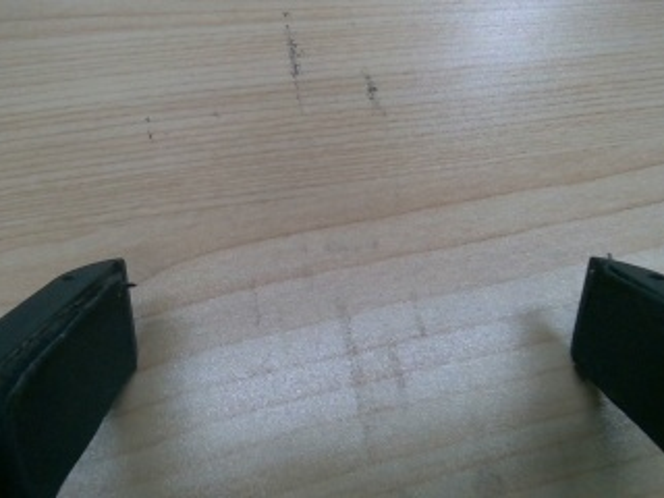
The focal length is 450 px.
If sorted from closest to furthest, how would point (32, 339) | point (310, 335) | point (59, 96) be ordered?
point (32, 339)
point (310, 335)
point (59, 96)

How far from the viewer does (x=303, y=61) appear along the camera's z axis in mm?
137

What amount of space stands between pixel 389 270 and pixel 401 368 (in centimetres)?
2.3

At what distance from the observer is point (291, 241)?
10.9 cm

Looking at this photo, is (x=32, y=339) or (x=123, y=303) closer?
(x=32, y=339)

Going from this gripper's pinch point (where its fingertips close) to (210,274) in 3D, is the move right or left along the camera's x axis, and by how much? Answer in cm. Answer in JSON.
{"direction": "left", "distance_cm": 3.1}

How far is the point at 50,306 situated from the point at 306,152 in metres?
0.075

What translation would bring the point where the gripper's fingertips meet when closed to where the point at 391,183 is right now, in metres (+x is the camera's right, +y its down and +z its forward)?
(0.012, -0.024, 0.004)

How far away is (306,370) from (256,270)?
0.086 feet

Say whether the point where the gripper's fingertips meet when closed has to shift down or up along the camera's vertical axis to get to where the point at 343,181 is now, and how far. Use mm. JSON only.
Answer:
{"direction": "up", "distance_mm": 25}

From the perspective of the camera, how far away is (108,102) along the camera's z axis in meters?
0.128

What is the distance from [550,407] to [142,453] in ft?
0.272

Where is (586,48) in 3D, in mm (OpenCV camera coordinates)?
(78, -62, 143)

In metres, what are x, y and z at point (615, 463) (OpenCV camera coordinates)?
(0.055, 0.042, 0.090)

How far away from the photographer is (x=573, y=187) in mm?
119

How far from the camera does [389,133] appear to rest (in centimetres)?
12.6

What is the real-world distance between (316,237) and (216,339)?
3.4cm

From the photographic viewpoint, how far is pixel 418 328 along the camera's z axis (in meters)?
0.101

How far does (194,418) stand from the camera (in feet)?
0.296

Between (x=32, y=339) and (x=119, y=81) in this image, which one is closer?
(x=32, y=339)

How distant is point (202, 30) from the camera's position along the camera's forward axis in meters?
0.143

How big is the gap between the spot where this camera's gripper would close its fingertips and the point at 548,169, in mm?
62

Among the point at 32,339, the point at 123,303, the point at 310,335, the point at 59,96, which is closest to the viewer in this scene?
the point at 32,339

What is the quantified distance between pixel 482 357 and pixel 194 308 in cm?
6.4

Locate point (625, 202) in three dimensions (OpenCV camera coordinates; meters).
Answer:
(0.074, -0.012, 0.118)

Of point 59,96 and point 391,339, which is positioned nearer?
point 391,339

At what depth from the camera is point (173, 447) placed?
88 millimetres
